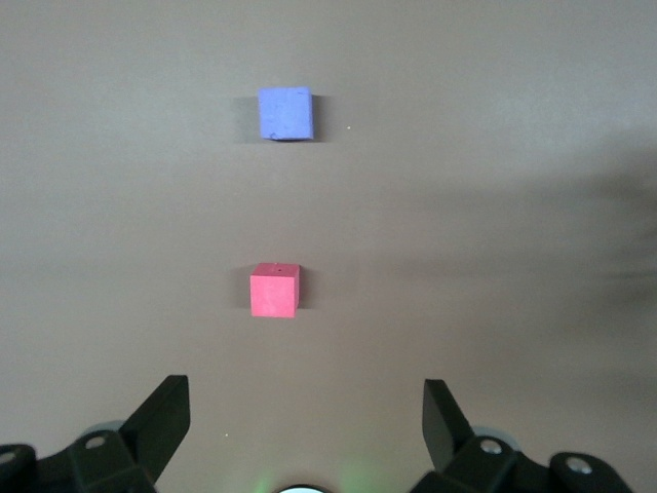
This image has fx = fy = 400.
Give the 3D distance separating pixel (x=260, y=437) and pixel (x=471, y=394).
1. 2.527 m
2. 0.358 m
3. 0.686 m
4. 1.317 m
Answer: 2
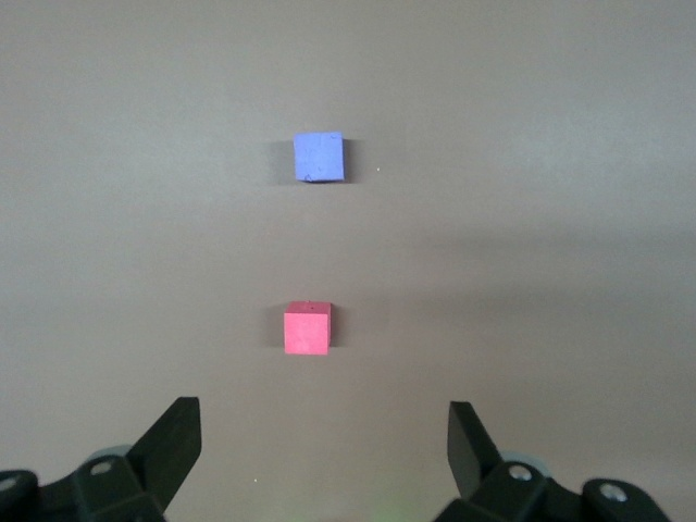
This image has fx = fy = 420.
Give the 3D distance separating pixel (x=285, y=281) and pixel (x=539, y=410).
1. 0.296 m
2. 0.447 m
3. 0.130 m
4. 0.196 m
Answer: 2
